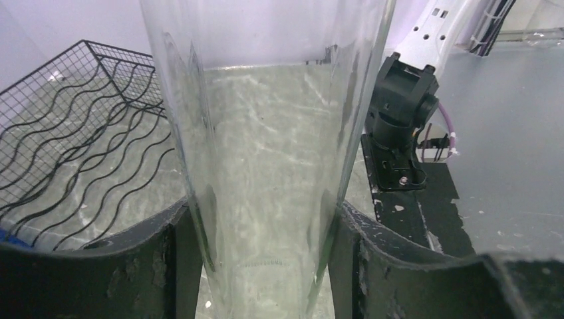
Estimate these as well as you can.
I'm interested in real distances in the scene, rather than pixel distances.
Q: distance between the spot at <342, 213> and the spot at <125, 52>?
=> About 74.4 cm.
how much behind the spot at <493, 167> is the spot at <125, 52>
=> About 23.3 cm.
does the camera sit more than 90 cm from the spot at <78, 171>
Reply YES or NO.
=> NO.
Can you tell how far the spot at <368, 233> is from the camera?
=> About 8.9 cm.
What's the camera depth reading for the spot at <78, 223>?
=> About 43.2 cm.
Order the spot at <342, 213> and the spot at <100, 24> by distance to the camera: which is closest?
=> The spot at <342, 213>.
